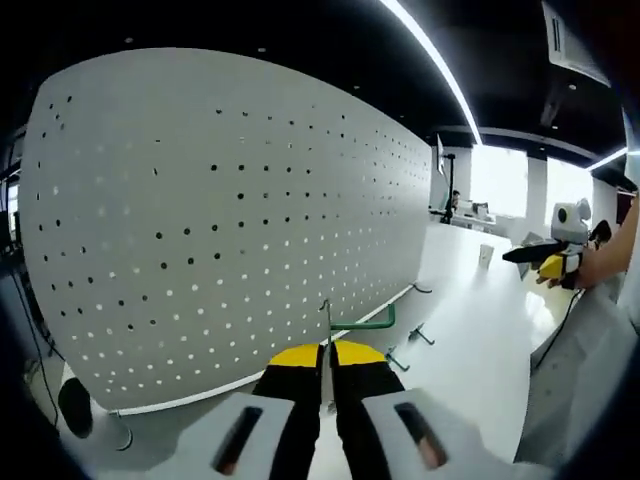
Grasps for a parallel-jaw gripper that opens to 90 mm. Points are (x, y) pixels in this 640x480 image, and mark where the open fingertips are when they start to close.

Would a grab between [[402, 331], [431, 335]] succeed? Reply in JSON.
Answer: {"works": true}

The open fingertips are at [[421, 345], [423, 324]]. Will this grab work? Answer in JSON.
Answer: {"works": false, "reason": "slips"}

